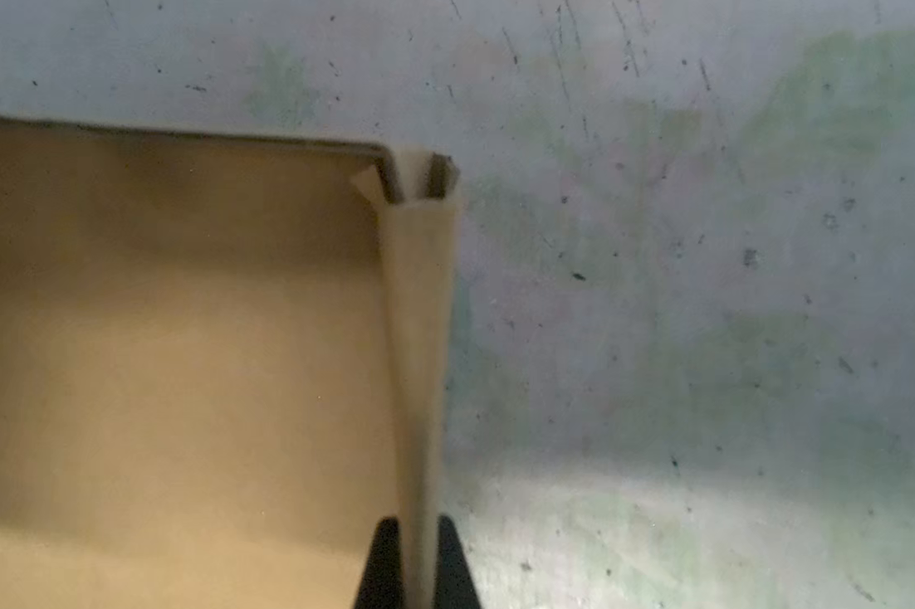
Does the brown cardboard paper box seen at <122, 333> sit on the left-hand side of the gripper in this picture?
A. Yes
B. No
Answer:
A
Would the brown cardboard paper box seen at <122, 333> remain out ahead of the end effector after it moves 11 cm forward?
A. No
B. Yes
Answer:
A
